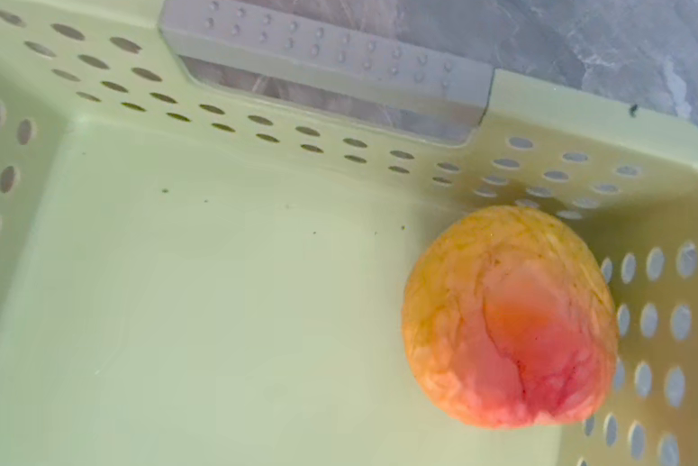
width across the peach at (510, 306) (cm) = 5.8
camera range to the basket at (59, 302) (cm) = 20.0
